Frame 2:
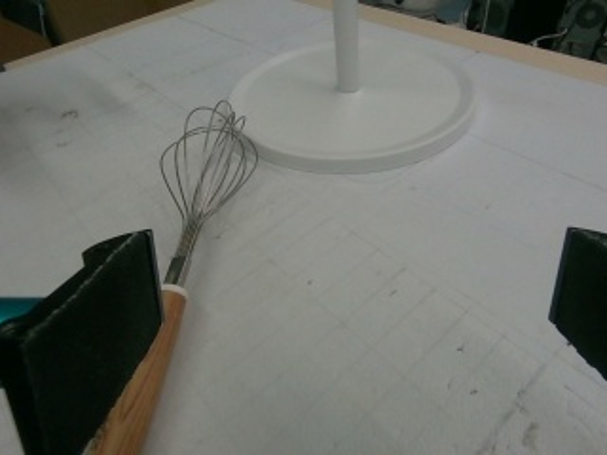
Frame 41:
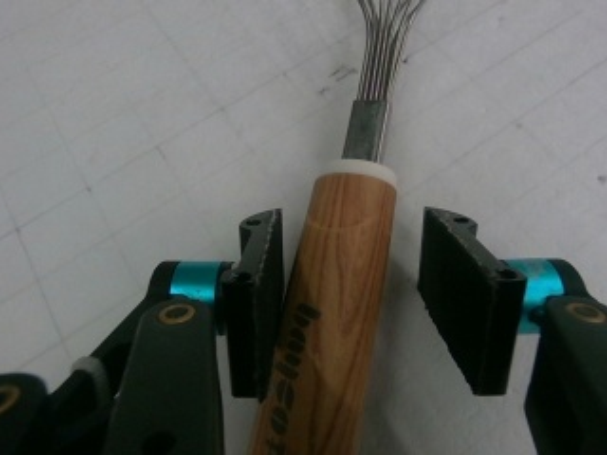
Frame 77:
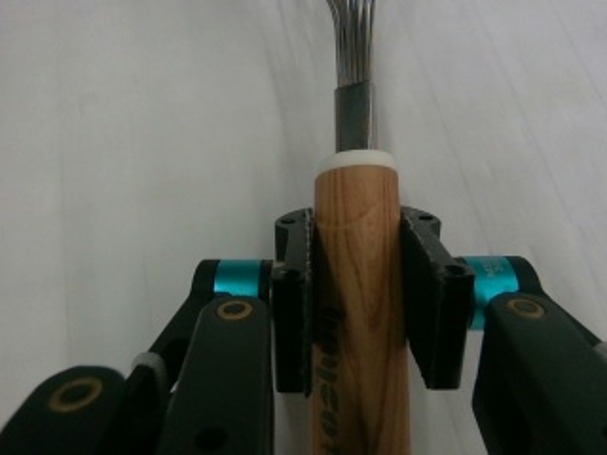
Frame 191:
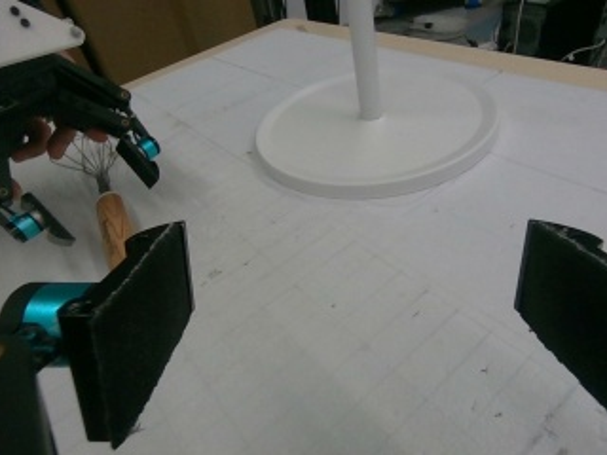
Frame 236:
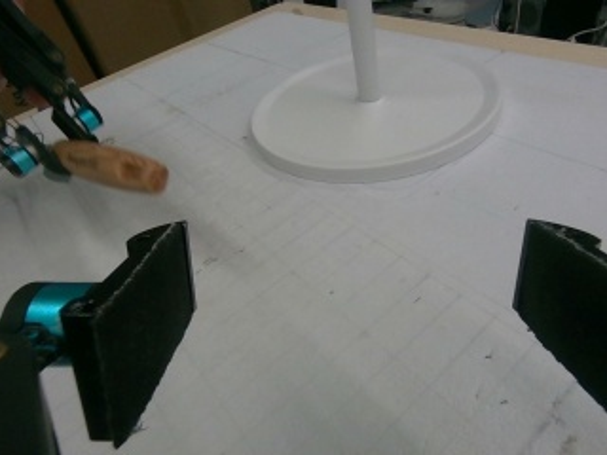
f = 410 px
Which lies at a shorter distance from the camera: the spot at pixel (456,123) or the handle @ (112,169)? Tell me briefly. The handle @ (112,169), it seems.
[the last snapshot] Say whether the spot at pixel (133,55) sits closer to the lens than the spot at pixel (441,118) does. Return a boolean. false
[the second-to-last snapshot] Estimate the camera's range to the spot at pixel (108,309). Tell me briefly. That's 6.6 centimeters.
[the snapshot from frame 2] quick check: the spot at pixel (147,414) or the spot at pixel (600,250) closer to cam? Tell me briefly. The spot at pixel (600,250).
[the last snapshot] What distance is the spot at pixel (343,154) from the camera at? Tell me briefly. 29.5 centimeters, roughly.
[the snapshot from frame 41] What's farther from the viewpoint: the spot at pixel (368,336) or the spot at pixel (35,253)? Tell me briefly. The spot at pixel (35,253) is more distant.
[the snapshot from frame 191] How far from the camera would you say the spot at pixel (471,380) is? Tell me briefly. The depth is 18.1 centimeters.
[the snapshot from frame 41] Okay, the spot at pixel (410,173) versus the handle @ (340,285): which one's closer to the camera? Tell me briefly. The handle @ (340,285) is in front.
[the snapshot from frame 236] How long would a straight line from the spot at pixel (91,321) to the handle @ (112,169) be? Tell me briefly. Approximately 18.8 centimeters.
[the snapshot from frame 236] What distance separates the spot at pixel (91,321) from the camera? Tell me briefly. The depth is 6.3 centimeters.
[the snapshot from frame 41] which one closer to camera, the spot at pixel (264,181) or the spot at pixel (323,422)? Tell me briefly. The spot at pixel (323,422), by the look of it.
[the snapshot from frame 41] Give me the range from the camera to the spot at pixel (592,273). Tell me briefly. It's 10.5 centimeters away.
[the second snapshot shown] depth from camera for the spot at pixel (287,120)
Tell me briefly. Estimated at 13.1 centimeters.
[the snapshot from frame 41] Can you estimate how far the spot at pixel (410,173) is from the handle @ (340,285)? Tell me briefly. 4.7 centimeters or so.
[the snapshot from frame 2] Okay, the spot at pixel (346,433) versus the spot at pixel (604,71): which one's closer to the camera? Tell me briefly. The spot at pixel (346,433) is closest.
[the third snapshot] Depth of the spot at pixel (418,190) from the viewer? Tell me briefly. I'd estimate 11.8 centimeters.
